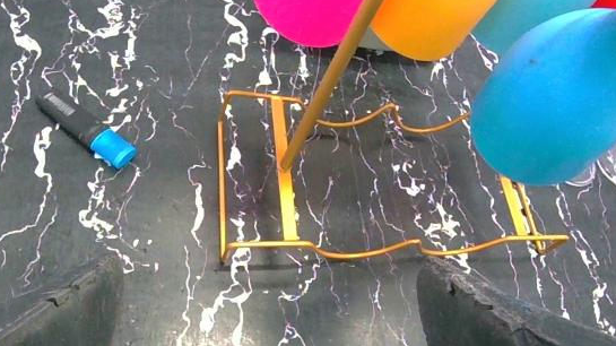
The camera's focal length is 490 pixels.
Find the depth of the blue-capped marker near [77, 121]. (in cm) -> 45.0
How far is the blue cap near [107, 146] from where the fingertips are in cm? -> 34.0
Relative to where the hand is now, is the blue-capped marker near [77, 121] left or right? -> left
